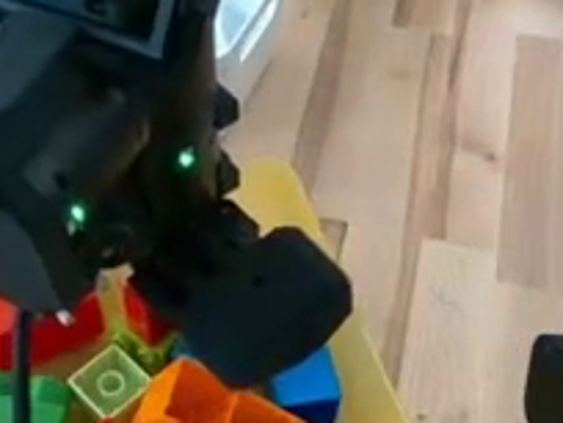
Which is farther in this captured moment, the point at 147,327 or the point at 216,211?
the point at 147,327

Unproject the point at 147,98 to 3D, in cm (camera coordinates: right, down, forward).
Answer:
(-4.2, -3.5, 27.5)

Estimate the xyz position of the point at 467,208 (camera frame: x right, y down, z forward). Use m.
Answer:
(0.111, -0.002, 0.563)

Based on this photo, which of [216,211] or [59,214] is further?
[216,211]

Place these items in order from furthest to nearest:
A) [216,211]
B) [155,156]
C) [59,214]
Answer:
[216,211]
[155,156]
[59,214]

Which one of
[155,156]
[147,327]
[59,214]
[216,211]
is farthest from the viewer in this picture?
[147,327]

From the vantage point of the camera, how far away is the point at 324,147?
0.59 m

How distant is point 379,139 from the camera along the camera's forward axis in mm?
595

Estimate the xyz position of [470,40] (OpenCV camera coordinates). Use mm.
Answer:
(132, -122, 660)

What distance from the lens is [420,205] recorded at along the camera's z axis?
56.1 cm

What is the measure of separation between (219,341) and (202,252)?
0.04 metres

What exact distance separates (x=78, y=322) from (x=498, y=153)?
0.29m

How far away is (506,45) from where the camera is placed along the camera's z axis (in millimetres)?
660

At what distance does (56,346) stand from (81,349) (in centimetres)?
1.5

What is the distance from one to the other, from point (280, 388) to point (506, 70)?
31.5 cm

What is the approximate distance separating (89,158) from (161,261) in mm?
108

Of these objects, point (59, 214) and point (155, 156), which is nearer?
point (59, 214)

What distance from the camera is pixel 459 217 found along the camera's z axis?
0.56 meters

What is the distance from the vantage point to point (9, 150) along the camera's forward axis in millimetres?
238

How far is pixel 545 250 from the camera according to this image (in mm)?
547

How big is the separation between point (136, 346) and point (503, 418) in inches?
7.59

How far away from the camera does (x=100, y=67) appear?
0.871 feet

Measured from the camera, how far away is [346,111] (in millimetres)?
610
